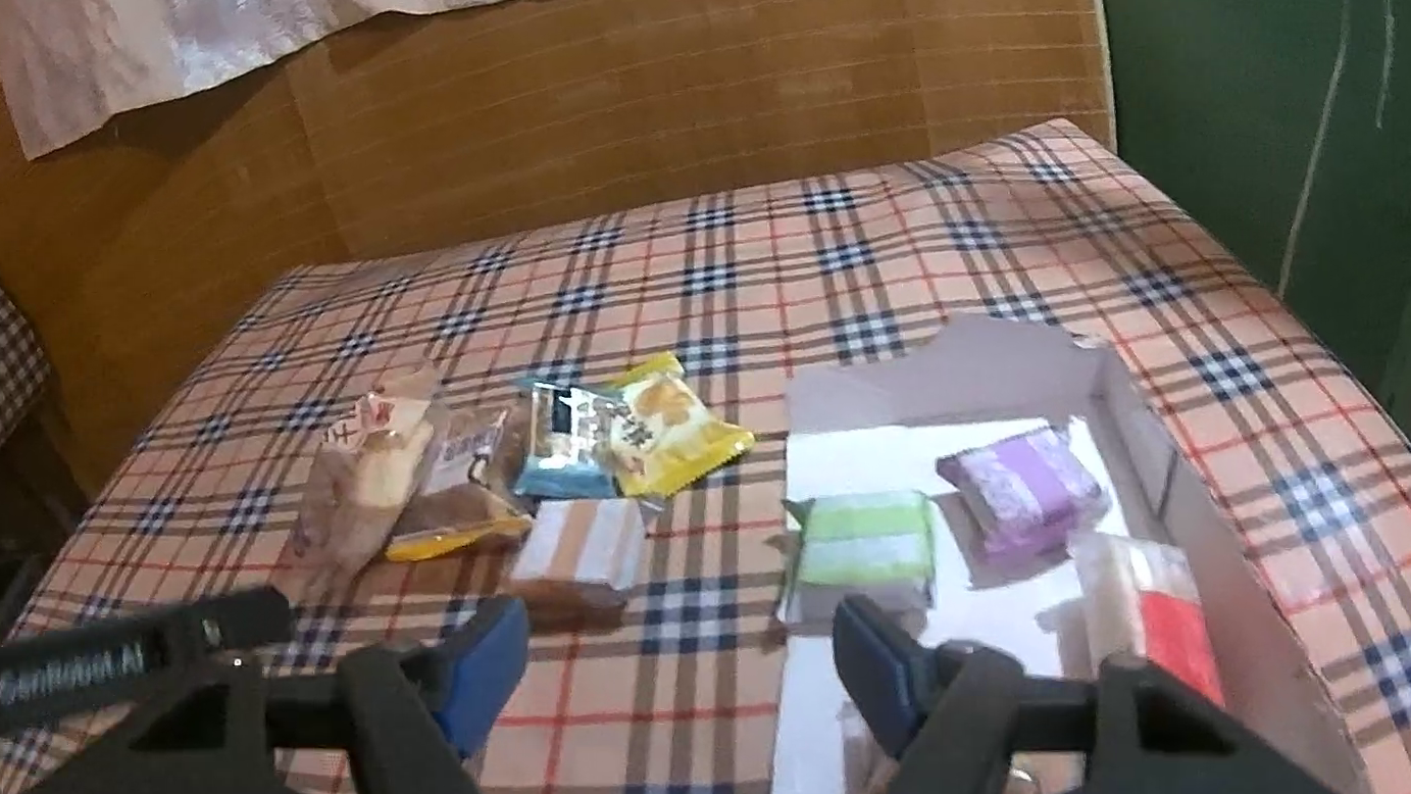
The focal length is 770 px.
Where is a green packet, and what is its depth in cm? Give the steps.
Location: (867, 545)
Edges: (788, 567), (935, 557)
Size in pixels = √((935 - 788)² + (567 - 557)²) = 147 px
Real size ≈ 5.2 cm
Distance from the camera = focal length · real size / size in pixels = 770 · 5.2 / 147 = 27.2 cm
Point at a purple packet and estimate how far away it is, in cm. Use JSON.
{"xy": [1020, 482], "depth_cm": 26.4}
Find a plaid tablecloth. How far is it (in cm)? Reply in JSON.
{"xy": [689, 696], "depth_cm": 25.5}
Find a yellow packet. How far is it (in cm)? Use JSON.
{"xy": [663, 431], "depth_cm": 35.1}
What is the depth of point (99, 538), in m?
0.40
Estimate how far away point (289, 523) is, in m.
0.38
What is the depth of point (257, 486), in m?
0.42
